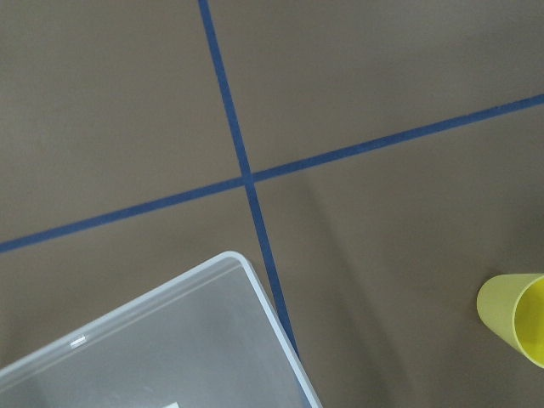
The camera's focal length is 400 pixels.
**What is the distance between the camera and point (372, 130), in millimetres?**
407 mm

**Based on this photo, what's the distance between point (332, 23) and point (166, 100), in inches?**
7.6 in

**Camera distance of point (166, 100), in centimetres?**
41.4 cm

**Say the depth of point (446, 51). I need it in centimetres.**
41.0 cm

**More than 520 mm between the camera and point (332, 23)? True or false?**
false

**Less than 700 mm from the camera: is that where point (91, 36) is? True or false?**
true

